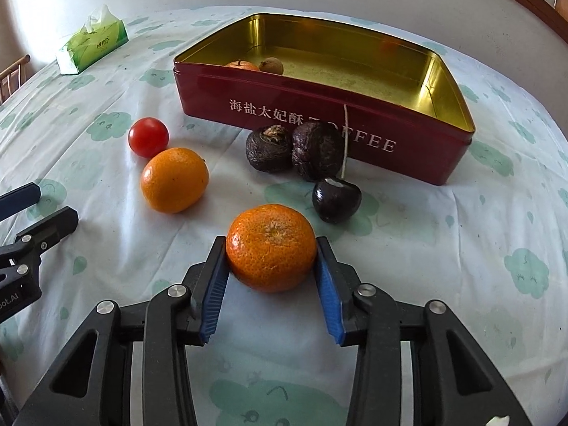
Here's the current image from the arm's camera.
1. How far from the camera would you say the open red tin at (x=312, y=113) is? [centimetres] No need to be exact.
I'd estimate 16 centimetres.
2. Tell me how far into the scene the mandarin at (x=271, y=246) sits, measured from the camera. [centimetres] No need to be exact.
Depth: 10 centimetres.
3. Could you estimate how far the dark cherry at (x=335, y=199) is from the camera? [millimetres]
Around 127 millimetres.
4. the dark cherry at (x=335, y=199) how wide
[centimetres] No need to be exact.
3 centimetres wide.
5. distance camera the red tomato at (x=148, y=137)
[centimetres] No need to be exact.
It's roughly 16 centimetres from the lens.
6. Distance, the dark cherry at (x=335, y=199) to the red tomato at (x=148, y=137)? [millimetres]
roughly 130 millimetres
